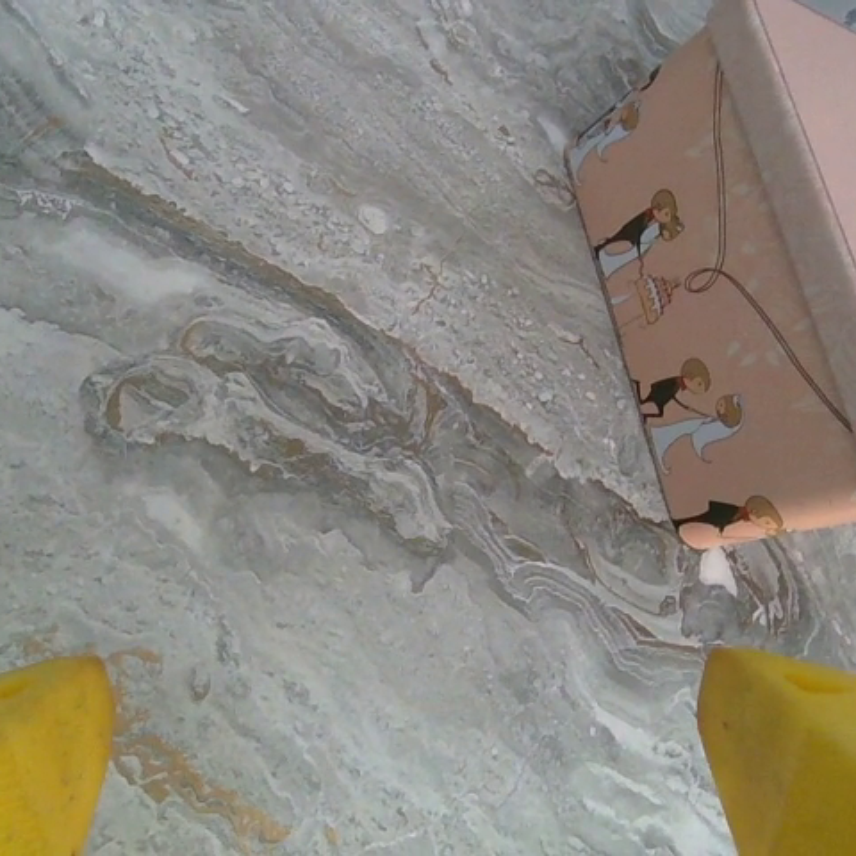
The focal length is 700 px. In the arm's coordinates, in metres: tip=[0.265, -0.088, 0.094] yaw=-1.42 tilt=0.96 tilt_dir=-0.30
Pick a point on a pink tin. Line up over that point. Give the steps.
Pink tin: at (740, 304)
Spot straight below the gripper: (210, 699)
Offset right in the image ≈ 0.146 m
Offset up in the image ≈ 0.121 m
Image right, in the arm's axes = (cos(yaw), sin(yaw)) = (cos(-1.42), sin(-1.42)) = (0.150, -0.989)
Image up, in the arm's axes = (-sin(yaw), cos(yaw)) = (0.989, 0.150)
Move = offset right × image right + offset up × image up = 0.146 × (0.150, -0.989) + 0.121 × (0.989, 0.150) = (0.142, -0.126) m
New position = tip + move = (0.265, -0.088) + (0.142, -0.126) = (0.407, -0.214) m
Length of the move = √(0.142² + (-0.126)²) = 0.190 m
Lined up before moving (within 0.02 m)? 0.190 ≥ 0.02, so no
